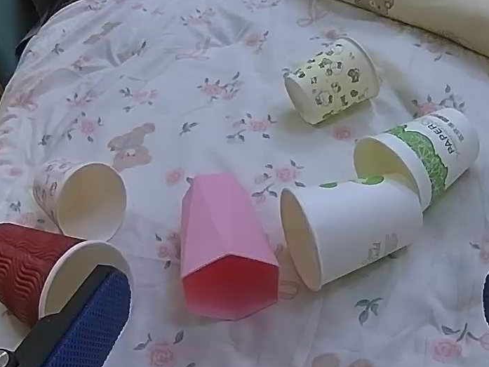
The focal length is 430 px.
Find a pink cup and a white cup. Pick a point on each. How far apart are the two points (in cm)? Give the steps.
Pink cup: pixel (224, 248), depth: about 25.1 cm
White cup: pixel (348, 232), depth: about 25.9 cm
Offset in the image plane: about 7.5 cm
Depth offset = 25.9 - 25.1 = 0.8 cm
Total distance = sqrt(offset in the image plane^2 + depth offset^2) = sqrt(7.5^2 + 0.8^2) = 7.5 cm
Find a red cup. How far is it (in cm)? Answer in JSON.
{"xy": [42, 272], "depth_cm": 22.3}
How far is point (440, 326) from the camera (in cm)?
25.9
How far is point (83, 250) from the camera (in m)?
0.242
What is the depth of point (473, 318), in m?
0.258
